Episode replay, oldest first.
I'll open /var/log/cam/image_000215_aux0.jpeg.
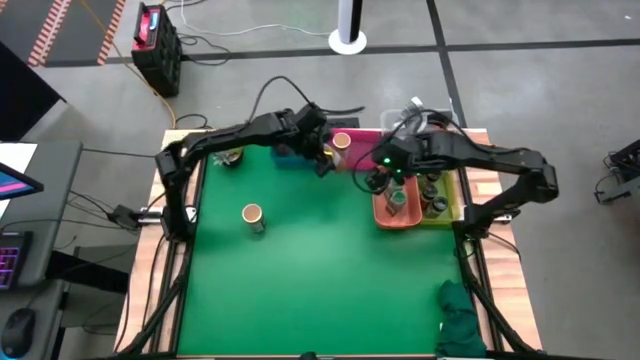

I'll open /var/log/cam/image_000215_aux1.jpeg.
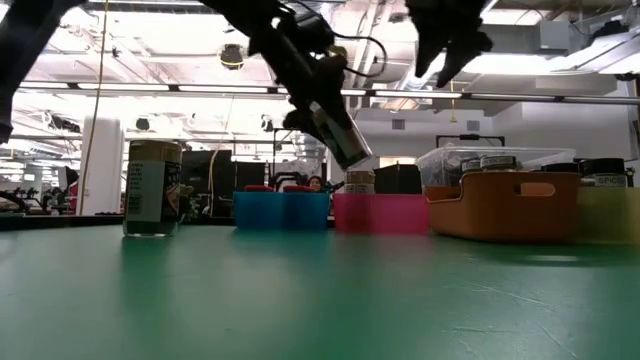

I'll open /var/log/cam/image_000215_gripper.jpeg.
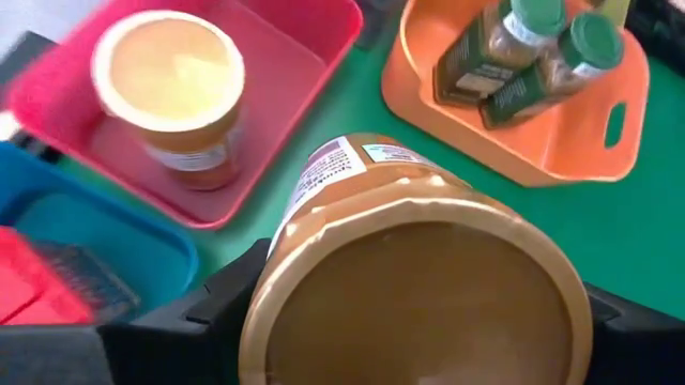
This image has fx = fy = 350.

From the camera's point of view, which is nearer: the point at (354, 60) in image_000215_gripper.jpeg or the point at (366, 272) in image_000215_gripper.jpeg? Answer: point at (366, 272) in image_000215_gripper.jpeg
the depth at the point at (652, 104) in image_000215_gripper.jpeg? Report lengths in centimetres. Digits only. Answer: 40.4
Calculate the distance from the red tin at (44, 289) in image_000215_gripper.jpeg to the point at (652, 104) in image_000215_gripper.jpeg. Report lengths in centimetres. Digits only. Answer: 57.3
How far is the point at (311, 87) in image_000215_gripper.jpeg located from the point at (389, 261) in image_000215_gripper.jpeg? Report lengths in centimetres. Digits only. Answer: 25.4
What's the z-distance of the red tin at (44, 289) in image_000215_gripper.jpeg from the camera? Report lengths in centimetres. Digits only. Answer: 14.6
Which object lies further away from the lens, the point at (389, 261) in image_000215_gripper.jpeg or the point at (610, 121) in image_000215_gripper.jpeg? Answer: point at (610, 121) in image_000215_gripper.jpeg
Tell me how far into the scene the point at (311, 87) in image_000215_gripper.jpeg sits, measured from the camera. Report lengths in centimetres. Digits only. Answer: 29.0
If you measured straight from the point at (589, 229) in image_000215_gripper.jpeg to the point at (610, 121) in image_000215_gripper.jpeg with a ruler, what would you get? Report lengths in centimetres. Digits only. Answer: 10.5
